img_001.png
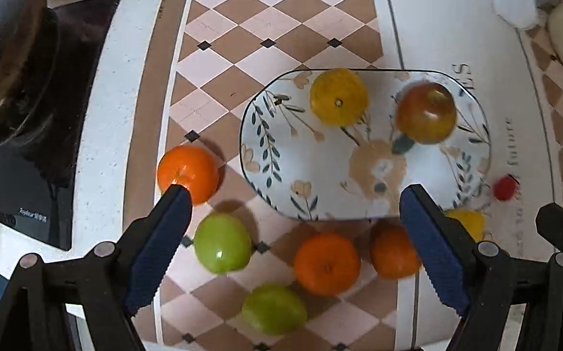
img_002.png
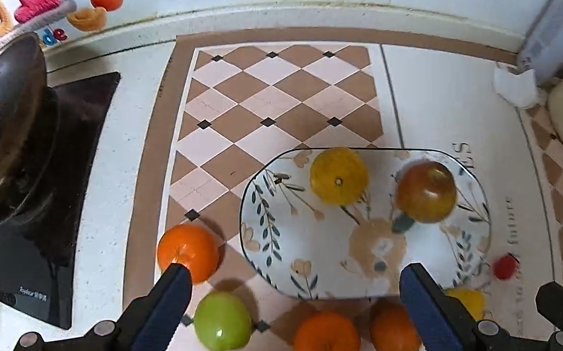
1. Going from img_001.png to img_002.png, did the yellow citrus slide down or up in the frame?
down
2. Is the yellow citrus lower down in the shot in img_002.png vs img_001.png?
yes
